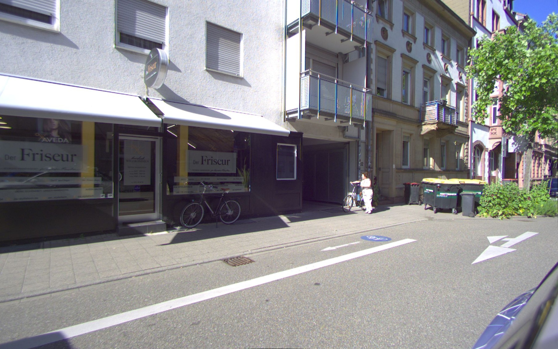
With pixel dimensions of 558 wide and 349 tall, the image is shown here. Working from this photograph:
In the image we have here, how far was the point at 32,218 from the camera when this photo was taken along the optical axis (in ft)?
19.0

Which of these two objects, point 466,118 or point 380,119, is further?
point 466,118

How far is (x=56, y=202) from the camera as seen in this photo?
6.01 metres

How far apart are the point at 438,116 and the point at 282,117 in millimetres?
9697

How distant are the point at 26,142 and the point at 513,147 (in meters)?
18.3

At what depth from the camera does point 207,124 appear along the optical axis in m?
6.52

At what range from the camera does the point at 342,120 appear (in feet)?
33.7

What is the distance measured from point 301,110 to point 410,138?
9.00 meters

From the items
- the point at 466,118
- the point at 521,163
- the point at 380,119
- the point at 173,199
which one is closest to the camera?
the point at 173,199

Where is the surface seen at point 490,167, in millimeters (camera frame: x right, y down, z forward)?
(16976, -311, 22736)

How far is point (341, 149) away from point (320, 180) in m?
1.90

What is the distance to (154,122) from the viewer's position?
17.9 feet

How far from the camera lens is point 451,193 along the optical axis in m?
11.5

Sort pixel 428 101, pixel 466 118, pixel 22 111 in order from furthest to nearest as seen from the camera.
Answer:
pixel 466 118 > pixel 428 101 > pixel 22 111

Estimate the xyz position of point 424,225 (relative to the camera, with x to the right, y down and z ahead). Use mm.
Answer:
(4577, 1613, 8844)

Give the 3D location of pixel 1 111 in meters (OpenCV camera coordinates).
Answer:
(-3.94, -0.82, 4.17)

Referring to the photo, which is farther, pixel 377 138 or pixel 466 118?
pixel 466 118

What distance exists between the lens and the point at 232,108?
8445 millimetres

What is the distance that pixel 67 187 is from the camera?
6162 mm

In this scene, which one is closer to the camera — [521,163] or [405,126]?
[405,126]

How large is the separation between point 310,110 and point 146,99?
4.63 metres

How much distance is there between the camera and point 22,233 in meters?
5.67

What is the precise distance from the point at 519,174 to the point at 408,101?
20.5 metres
